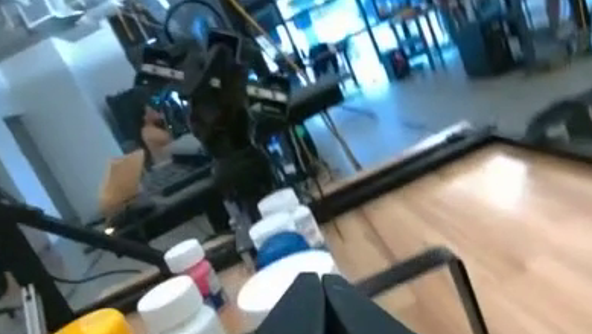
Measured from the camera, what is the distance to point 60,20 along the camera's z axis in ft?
15.62

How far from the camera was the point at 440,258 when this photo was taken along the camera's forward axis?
149 millimetres

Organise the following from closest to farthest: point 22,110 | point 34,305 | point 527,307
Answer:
1. point 527,307
2. point 34,305
3. point 22,110

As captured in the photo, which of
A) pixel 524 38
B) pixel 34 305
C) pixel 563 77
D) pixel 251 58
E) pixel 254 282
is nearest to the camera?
pixel 254 282

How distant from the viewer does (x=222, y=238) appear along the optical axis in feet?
2.94

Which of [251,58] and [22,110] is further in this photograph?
[22,110]

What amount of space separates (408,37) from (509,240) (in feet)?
15.45

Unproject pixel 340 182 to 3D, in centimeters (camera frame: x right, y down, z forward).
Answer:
(7.6, 2.8, 87.3)

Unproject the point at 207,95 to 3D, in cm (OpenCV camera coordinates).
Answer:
(-10.2, -8.1, 57.5)

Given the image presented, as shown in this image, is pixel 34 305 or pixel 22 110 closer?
pixel 34 305

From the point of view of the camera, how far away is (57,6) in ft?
15.59

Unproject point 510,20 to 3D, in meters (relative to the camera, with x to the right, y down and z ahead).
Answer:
(1.779, -1.204, 4.292)

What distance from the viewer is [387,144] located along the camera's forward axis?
3850 mm

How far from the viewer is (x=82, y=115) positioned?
4.86 m

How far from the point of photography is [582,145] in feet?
1.94

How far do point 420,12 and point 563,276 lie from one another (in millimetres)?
4830

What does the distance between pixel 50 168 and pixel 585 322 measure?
204.51 inches

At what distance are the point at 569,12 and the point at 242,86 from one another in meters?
4.20

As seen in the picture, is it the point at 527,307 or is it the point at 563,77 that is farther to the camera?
the point at 563,77

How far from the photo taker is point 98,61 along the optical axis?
487.8cm

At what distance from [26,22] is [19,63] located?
388mm

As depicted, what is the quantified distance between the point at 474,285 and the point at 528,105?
3.35 meters

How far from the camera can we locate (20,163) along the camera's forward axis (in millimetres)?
4692
